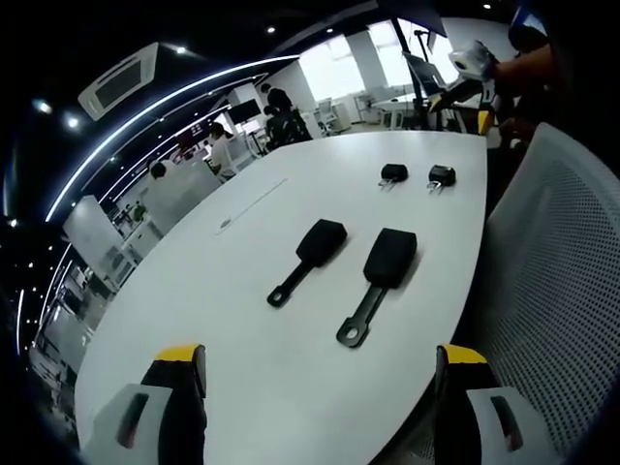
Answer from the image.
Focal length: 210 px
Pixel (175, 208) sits 94.8 centimetres from the camera.
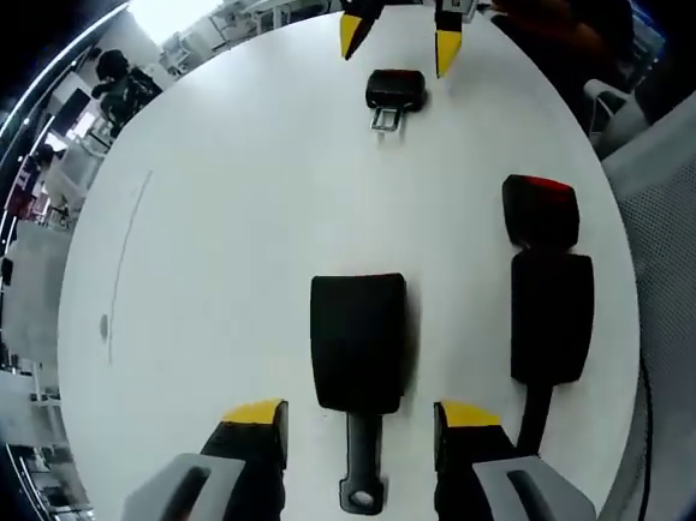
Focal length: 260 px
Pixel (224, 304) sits 19.0 centimetres from the camera.
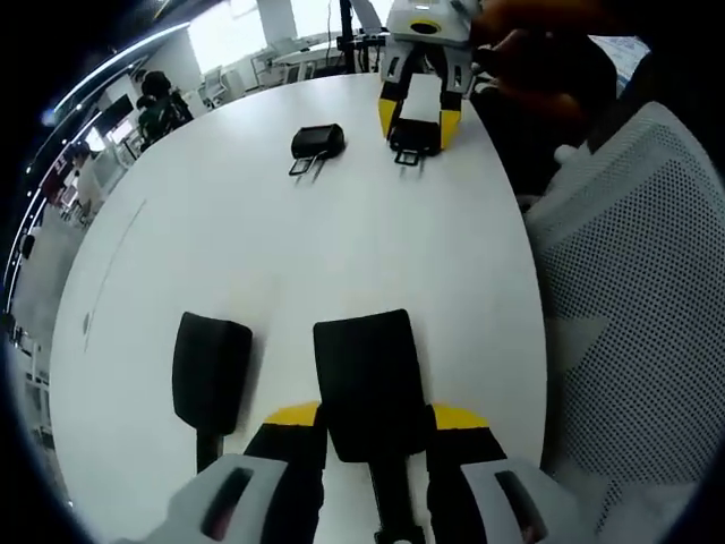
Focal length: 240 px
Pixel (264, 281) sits 16.6 centimetres from the camera.
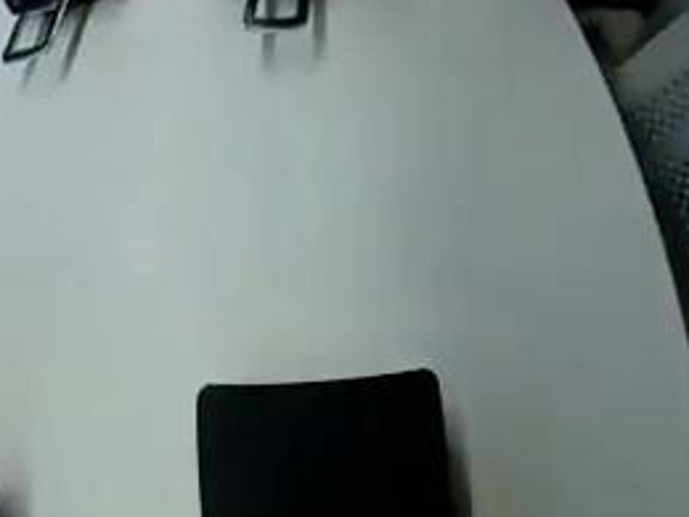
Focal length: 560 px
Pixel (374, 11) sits 19.3 centimetres from the camera.
